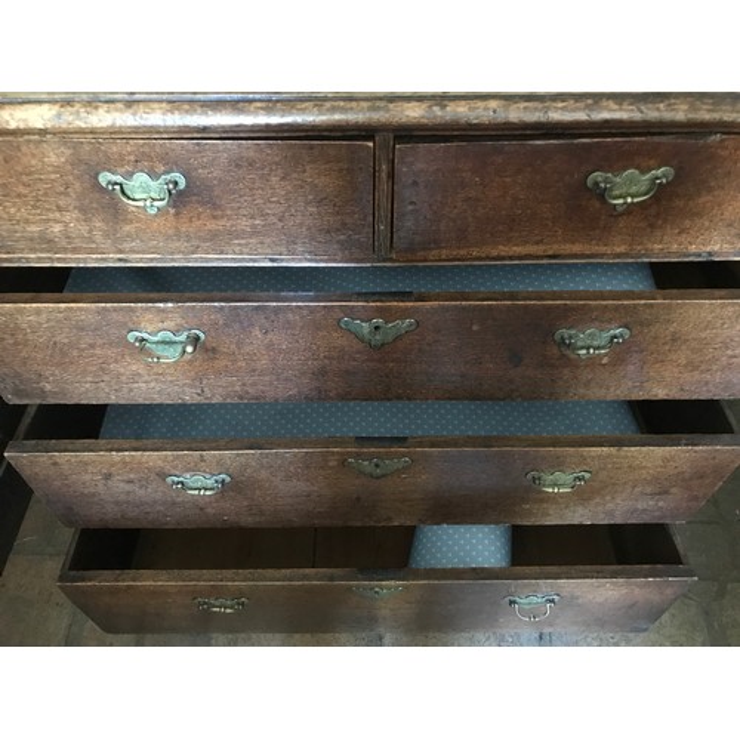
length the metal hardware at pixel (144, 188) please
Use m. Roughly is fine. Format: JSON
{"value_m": 0.1}
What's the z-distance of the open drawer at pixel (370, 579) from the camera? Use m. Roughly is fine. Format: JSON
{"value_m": 1.7}
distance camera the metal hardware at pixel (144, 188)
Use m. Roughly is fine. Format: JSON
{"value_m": 1.3}
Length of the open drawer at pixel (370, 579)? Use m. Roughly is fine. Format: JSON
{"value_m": 1.0}
